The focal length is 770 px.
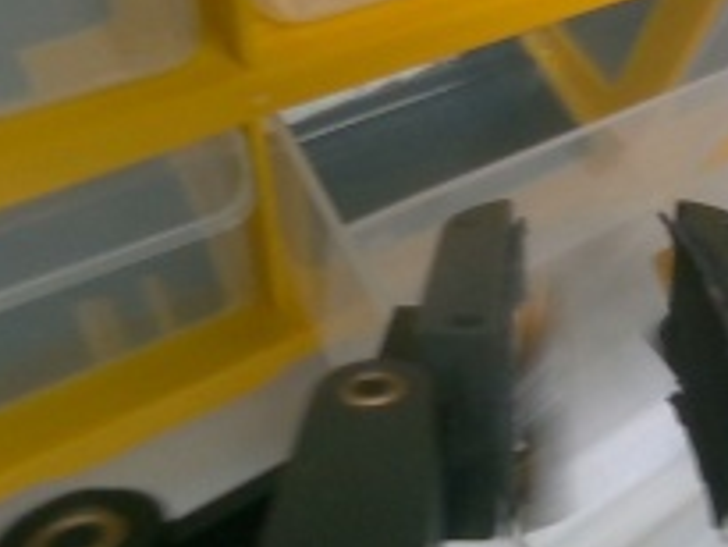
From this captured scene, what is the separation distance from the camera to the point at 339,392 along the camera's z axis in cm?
7.3

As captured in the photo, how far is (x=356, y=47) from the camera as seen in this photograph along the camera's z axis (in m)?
0.132

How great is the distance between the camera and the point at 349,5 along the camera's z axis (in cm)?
13.0

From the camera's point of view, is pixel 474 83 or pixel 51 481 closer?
pixel 51 481

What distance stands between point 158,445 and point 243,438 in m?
0.021

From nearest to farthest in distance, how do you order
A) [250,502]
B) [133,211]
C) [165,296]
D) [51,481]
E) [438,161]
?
[250,502], [133,211], [165,296], [51,481], [438,161]

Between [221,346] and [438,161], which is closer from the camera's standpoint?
[221,346]

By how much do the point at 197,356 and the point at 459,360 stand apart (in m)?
0.137

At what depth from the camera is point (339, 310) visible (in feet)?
0.514

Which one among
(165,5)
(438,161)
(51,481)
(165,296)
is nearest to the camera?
(165,5)

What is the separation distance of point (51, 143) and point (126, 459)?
12.1 centimetres

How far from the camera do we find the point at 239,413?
22.4cm

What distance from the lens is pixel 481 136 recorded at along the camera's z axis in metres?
0.254

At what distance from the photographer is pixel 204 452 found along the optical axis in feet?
0.718

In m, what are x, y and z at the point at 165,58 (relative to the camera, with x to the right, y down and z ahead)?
(-0.029, -0.032, 0.121)

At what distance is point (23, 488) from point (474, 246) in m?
0.151

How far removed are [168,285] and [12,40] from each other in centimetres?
8.4

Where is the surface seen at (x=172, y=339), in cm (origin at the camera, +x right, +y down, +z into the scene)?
(-4.6, 1.6, 20.7)

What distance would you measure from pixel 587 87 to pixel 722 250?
0.173 m

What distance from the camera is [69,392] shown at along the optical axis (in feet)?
0.659

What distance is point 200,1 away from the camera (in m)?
0.116

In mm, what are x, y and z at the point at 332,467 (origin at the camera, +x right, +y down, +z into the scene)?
(-2, 15, 65)
